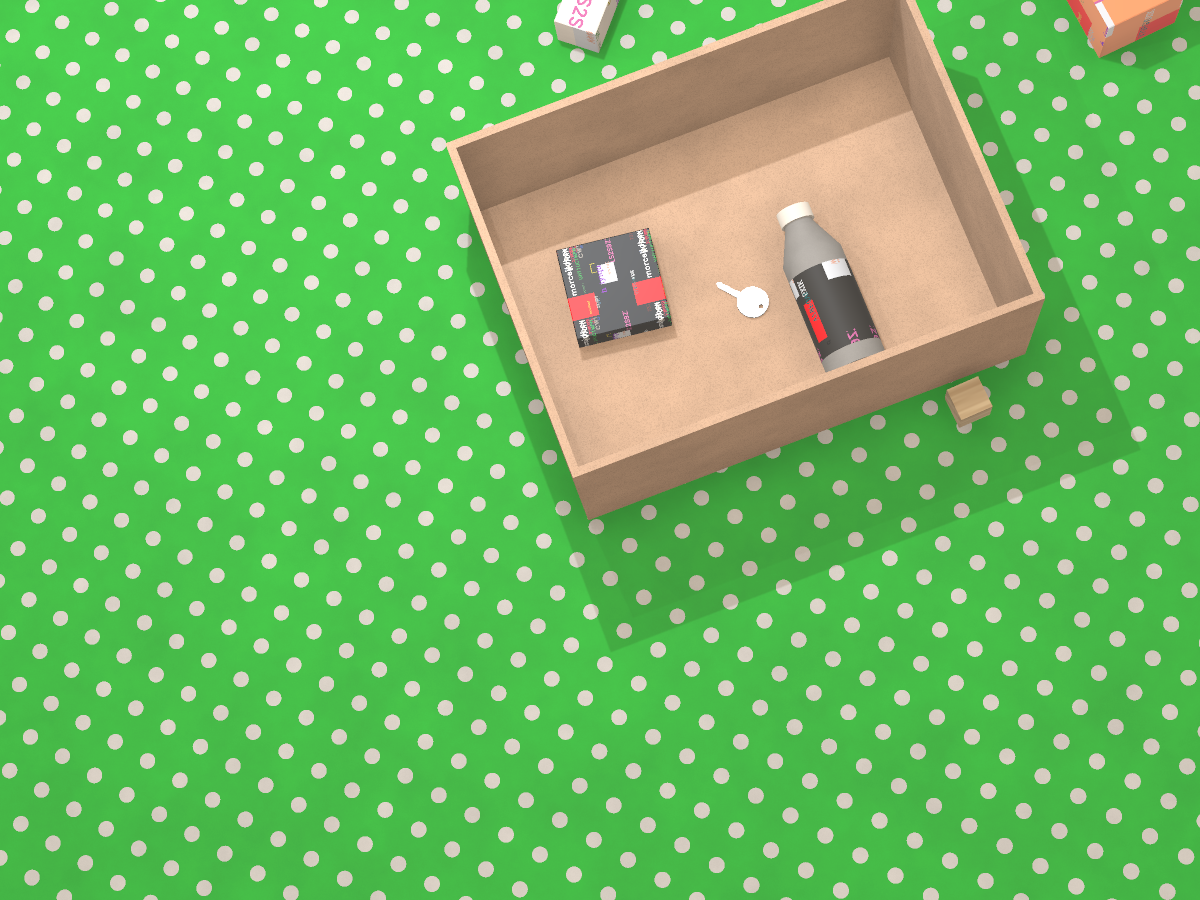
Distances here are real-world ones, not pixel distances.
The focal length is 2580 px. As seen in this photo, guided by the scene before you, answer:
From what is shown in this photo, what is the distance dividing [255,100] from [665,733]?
2.216 ft

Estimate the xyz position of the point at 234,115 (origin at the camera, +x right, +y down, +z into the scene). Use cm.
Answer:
(-32.7, -29.9, 230.6)

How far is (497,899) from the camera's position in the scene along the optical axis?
7.007 feet

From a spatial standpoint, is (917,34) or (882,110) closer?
(917,34)

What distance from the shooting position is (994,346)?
7.020 feet

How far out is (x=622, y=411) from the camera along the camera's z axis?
2218 millimetres

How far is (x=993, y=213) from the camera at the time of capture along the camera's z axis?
208.2 centimetres

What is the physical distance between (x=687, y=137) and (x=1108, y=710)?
614mm

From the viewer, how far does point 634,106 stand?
216.3cm

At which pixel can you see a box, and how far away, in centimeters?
[614,288], 221.5 centimeters

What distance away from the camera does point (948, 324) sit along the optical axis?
2216 mm

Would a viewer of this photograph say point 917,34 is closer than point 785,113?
Yes

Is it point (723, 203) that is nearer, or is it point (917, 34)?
point (917, 34)

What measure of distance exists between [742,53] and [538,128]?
0.18 meters

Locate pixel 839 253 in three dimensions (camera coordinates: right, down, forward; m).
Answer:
(0.203, -0.167, 2.191)

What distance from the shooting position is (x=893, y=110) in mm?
2263

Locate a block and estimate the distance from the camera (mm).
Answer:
(968, 402), 2173 mm

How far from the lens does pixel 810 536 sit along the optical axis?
2.19 metres

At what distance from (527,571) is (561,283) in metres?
0.26
